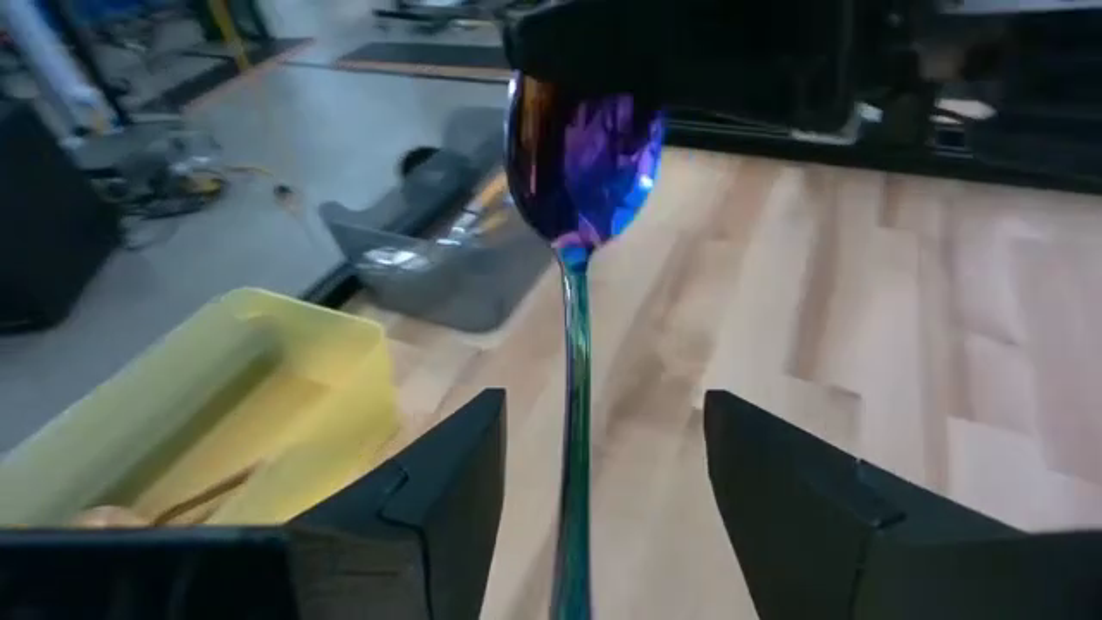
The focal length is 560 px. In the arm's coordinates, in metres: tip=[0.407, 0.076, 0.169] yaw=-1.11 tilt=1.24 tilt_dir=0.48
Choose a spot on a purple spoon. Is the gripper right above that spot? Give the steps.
Purple spoon: at (579, 147)
Spot straight below the gripper: below the image
Gap right in the image ~ -0.002 m
Gap up in the image ~ 0.056 m
Image right, in the arm's axes = (cos(yaw), sin(yaw)) = (cos(-1.11), sin(-1.11)) = (0.445, -0.896)
Image up, in the arm's axes = (-sin(yaw), cos(yaw)) = (0.896, 0.445)
Move = gap right * image right + gap up * image up = -0.002 * (0.445, -0.896) + 0.056 * (0.896, 0.445) = (0.049, 0.027) m
New position = tip + move = (0.407, 0.076) + (0.049, 0.027) = (0.456, 0.103) m
Distance to move = sqrt(0.049**2 + 0.027**2) = 0.056 m
Lined up (within 0.02 m)? 0.056 >= 0.02, so no
